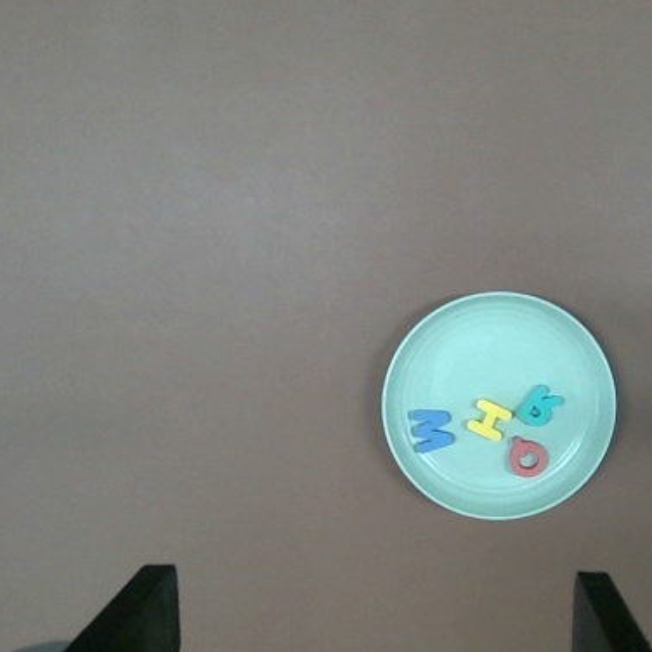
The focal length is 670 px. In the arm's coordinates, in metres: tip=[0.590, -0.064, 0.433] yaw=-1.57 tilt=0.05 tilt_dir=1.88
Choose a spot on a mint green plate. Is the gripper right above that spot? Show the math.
Mint green plate: at (496, 344)
Spot straight below the gripper: (433, 370)
Offset right in the picture: about 0.056 m
Offset up in the picture: about 0.022 m
Picture right, in the arm's axes = (cos(yaw), sin(yaw)) = (cos(-1.57), sin(-1.57)) = (0.001, -1.000)
Picture up, in the arm's axes = (-sin(yaw), cos(yaw)) = (1.000, 0.001)
Move = offset right * picture right + offset up * picture up = 0.056 * (0.001, -1.000) + 0.022 * (1.000, 0.001) = (0.022, -0.056) m
Goal = tip + move = (0.590, -0.064) + (0.022, -0.056) = (0.612, -0.120) m
Length of the move = sqrt(0.022^2 + (-0.056)^2) = 0.060 m
Lined up (within 0.02 m)? 0.060 >= 0.02, so no
